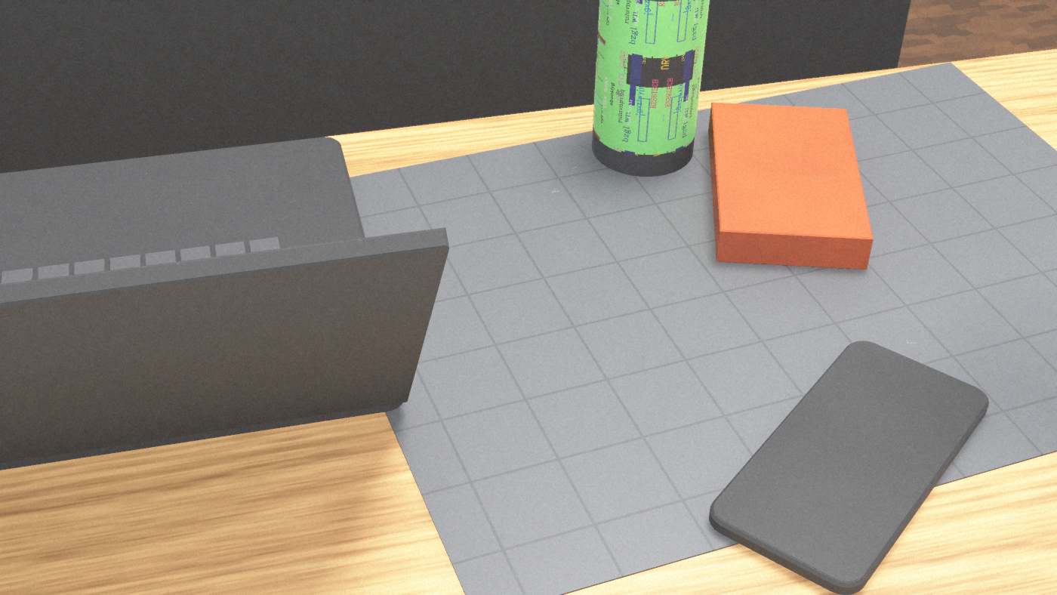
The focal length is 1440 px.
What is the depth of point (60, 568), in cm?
64.1
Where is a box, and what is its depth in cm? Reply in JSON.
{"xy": [787, 187], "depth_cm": 84.4}
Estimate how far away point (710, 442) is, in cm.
71.0
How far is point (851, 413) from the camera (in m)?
0.72
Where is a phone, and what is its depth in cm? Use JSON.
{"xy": [849, 466], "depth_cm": 68.8}
